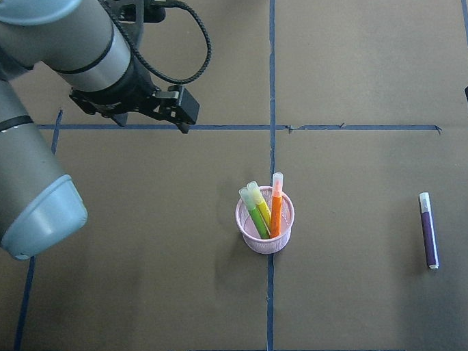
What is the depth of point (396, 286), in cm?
79.2
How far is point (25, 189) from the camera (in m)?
0.398
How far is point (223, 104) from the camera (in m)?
0.917
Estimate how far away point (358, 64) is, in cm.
94.5
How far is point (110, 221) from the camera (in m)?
0.827
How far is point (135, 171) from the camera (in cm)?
86.3
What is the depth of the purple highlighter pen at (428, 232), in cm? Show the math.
Actual size ≈ 13.5 cm
Edges: (424, 193), (433, 270)
Apparent size = √((433 − 424)² + (270 − 193)²) = 78 px
Focal length ≈ 480 px
Depth = focal length × actual size ÷ apparent size = 480 × 13.5 ÷ 78 = 83.1 cm
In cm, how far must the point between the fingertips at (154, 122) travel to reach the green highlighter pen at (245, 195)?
17.3
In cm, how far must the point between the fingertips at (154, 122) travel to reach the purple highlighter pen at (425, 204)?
47.7
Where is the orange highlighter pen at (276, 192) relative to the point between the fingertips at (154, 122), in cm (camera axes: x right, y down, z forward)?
16.9, 9.9, 6.9
